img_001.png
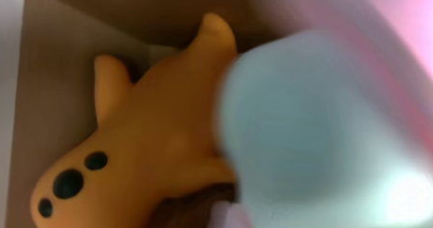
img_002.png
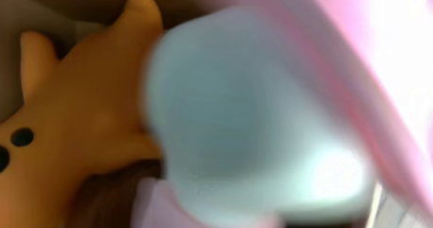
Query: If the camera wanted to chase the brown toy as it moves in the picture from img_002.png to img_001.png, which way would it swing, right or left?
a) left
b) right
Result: b) right
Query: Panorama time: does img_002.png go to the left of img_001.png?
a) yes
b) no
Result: b) no
